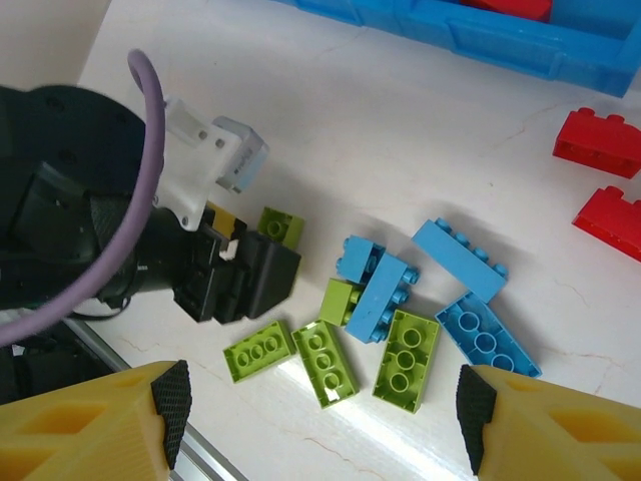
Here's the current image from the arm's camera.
Scanning the photo from left to right, which object comes up first: the blue brick located at <448, 246> or the red lego located at <604, 144>? -> the blue brick
If the blue brick located at <448, 246> were pushed straight away from the red lego located at <604, 144>, which way would it move from the camera's view, left or right? -> left
Scanning this photo from top to bottom, which do you reach first, the red lego located at <604, 144> or the blue brick located at <448, 246>? -> the red lego
